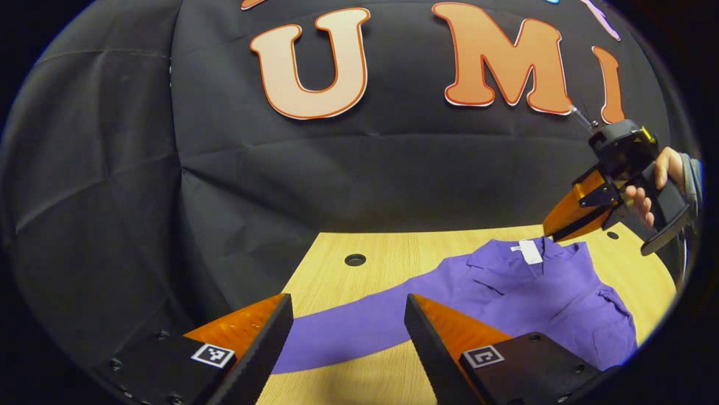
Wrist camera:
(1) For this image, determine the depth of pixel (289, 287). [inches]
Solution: Pixel (289, 287) sits 20.7 in from the camera.
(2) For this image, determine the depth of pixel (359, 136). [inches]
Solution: Pixel (359, 136) sits 23.2 in from the camera.
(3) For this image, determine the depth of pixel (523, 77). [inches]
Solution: Pixel (523, 77) sits 16.0 in from the camera.
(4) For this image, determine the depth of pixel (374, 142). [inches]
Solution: Pixel (374, 142) sits 23.3 in from the camera.
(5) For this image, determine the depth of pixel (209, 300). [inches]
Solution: Pixel (209, 300) sits 26.7 in from the camera.
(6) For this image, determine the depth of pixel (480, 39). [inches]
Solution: Pixel (480, 39) sits 15.1 in from the camera.
